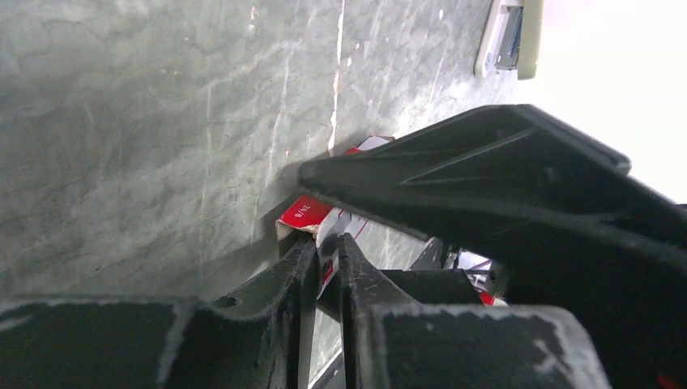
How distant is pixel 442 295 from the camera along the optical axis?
151 millimetres

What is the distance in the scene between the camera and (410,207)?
10.4 cm

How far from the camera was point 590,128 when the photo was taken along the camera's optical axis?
0.646 m

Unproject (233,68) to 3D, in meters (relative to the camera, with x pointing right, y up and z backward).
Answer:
(-0.033, 0.039, -0.105)

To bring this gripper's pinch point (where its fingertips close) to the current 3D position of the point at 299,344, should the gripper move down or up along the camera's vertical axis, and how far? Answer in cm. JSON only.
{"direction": "down", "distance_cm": 2.1}

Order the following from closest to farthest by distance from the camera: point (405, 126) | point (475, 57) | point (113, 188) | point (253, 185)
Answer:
point (113, 188), point (253, 185), point (405, 126), point (475, 57)

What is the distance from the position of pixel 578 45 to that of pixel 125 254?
0.765 meters

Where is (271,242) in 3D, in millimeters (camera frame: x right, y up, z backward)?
(-30, -19, -148)

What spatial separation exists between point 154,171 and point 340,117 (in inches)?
3.59

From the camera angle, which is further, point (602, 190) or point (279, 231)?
point (279, 231)

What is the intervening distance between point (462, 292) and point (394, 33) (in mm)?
134

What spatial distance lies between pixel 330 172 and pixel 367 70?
0.071 meters

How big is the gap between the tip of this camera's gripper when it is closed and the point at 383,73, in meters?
0.096

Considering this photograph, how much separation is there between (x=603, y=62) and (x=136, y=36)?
754 millimetres

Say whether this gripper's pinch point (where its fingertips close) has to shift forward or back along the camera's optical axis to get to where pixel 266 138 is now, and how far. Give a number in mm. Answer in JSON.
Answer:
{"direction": "back", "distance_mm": 22}

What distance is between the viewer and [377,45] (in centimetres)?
17.3

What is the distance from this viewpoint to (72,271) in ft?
0.275

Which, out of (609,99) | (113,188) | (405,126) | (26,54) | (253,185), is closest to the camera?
(26,54)

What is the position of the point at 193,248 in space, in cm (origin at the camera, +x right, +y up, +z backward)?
(-4.8, -1.7, -11.3)

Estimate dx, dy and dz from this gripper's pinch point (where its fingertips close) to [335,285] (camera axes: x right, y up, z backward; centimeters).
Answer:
(0.3, -2.1, -0.3)

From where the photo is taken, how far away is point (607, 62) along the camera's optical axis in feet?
1.978

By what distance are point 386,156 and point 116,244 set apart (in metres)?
0.091

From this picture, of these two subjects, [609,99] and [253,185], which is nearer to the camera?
[253,185]

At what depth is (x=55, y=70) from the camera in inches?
2.75

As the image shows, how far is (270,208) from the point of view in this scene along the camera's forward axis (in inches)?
5.51

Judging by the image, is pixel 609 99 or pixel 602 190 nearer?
pixel 602 190

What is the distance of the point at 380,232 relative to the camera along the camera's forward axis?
0.254 metres
